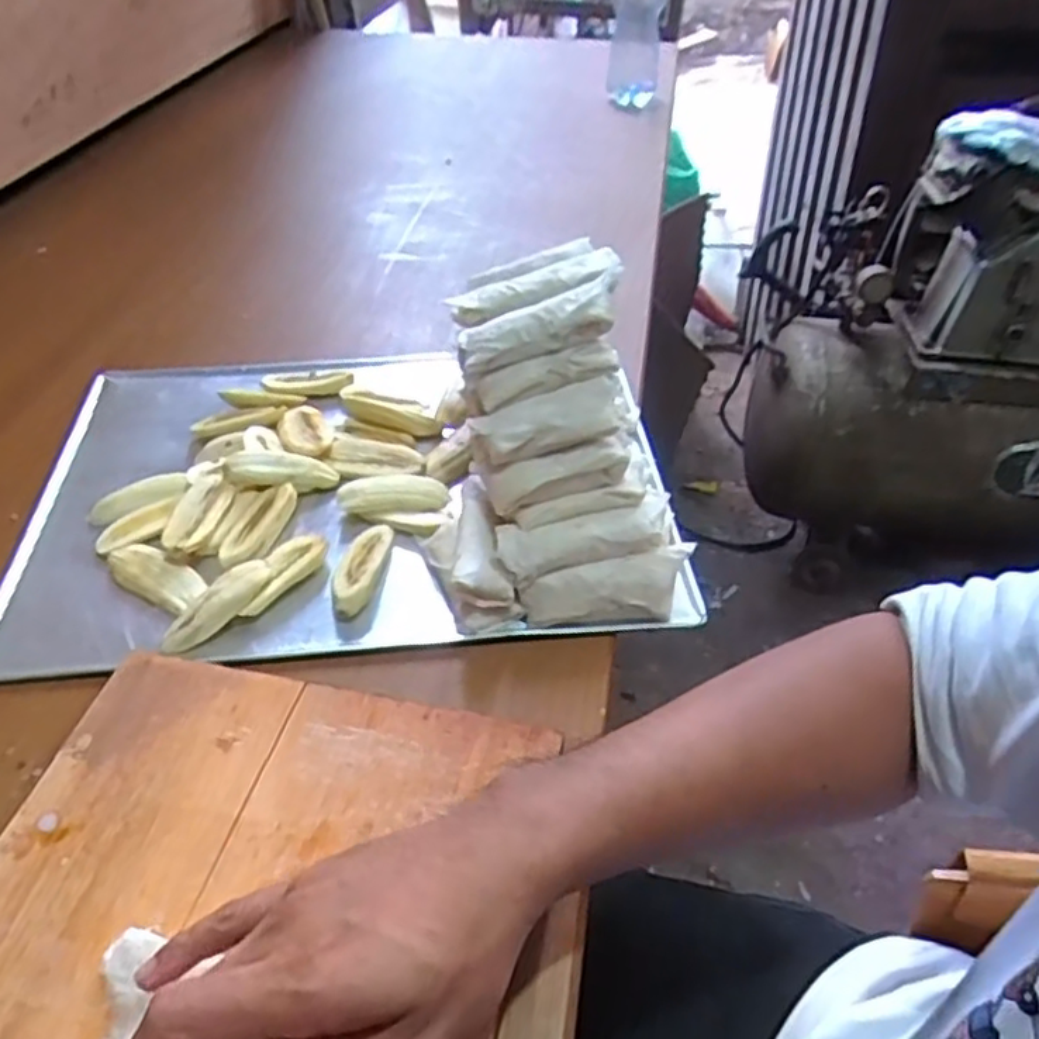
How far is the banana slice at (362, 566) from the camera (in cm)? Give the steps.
Endpoints: (382, 524), (338, 618)
Physical span ≈ 6.7 cm
Span in the image = √((382 - 338)² + (618 - 524)²) = 104 px
Focal length ≈ 830 px
Distance from the camera = focal length × physical span / span in the image = 830 × 6.7 / 104 = 53.5 cm
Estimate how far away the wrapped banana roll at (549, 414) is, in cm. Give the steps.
Endpoints: (474, 447), (625, 399)
Physical span ≈ 9.7 cm
Span in the image = √((625 - 474)² + (447 - 399)²) = 158 px
Distance from the camera = focal length × physical span / span in the image = 830 × 9.7 / 158 = 51.0 cm
